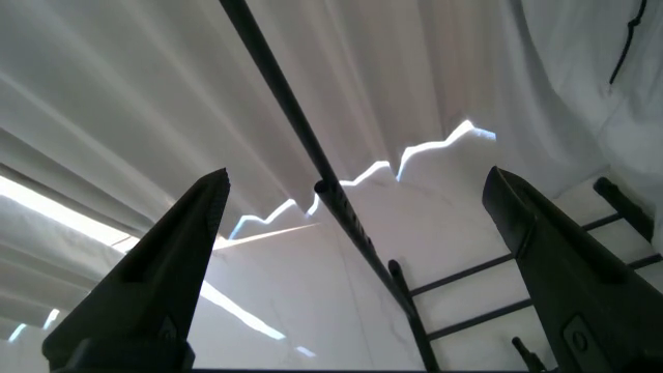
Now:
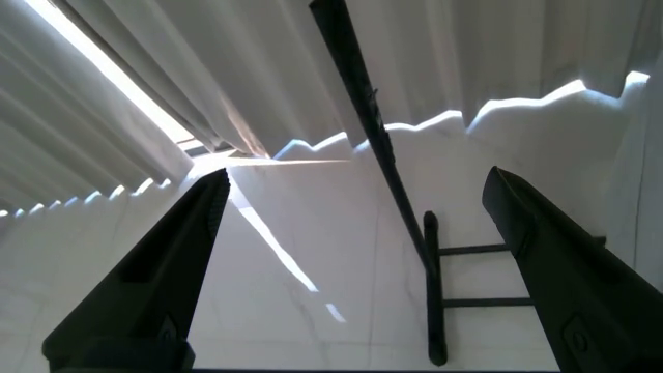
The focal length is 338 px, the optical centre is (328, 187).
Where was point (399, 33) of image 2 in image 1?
[327, 115]
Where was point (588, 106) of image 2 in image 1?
[479, 142]
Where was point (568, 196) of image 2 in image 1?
[489, 219]
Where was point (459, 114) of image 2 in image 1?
[386, 164]
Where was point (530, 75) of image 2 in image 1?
[434, 125]
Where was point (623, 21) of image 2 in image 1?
[488, 83]
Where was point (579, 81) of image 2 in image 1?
[468, 121]
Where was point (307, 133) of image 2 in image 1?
[255, 207]
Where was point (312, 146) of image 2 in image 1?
[264, 219]
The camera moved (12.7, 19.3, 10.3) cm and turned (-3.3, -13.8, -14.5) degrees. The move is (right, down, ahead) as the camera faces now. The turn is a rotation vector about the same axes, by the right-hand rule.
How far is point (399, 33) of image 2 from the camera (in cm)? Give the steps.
Match in image 1: (327, 115)
Lens distortion: small
Without the rotation = (327, 115) rotated by (3.3, 13.8, 14.5) degrees = (432, 104)
Disparity in y = 104 - 33 = 71 px
Pixels from centre = 104 - 187 = -83 px
Depth = (focal length * move down - pixels from centre * move ahead) / disparity = (338 * 19.3 - (-83) * 10.3) / 71 = (6523.4 - (-854.9)) / 71 = 7378.3 / 71 = 103.9 cm
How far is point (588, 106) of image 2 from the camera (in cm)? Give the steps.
Match in image 1: (479, 142)
Lens distortion: small
Without the rotation = (479, 142) rotated by (3.3, 13.8, 14.5) degrees = (602, 171)
Disparity in y = 171 - 106 = 65 px
Pixels from centre = 171 - 187 = -16 px
Depth = (focal length * move down - pixels from centre * move ahead) / disparity = (338 * 19.3 - (-16) * 10.3) / 65 = (6523.4 - (-164.8)) / 65 = 6688.2 / 65 = 102.9 cm
